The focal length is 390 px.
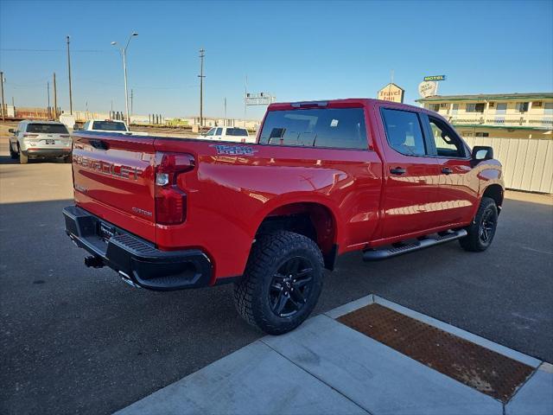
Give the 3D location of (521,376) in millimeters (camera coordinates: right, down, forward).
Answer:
(1719, 1185, 2760)

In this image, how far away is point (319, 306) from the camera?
3.76 metres

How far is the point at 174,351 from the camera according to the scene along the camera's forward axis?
2893 millimetres

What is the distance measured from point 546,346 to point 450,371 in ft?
3.56

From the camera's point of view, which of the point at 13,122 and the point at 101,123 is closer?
the point at 101,123

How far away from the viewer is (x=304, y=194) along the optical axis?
3.04 metres

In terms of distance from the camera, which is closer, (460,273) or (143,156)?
(143,156)

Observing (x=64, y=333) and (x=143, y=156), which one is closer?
(x=143, y=156)

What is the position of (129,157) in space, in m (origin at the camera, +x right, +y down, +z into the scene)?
(-0.99, -0.33, 2.65)

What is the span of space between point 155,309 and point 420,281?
2.94m

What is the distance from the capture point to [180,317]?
3.42 m

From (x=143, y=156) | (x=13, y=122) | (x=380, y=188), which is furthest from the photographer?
(x=13, y=122)

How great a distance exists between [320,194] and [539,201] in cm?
1132

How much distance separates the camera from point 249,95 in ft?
184

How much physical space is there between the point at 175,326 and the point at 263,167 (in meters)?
1.56

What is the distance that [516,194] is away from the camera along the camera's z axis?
1328 centimetres

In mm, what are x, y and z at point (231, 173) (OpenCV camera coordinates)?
(-297, -224, 2576)

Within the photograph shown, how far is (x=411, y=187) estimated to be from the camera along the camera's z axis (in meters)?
4.12

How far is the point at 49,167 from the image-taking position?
578 inches

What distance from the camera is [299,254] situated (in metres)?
3.10

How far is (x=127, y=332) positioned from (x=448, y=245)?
5.06 metres

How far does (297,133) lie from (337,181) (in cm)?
121

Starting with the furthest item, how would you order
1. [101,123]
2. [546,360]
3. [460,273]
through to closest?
[101,123]
[460,273]
[546,360]
